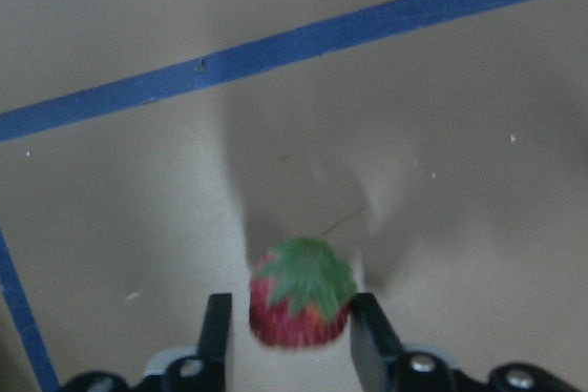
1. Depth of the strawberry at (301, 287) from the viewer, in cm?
13.7cm
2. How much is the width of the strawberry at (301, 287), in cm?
3.0cm
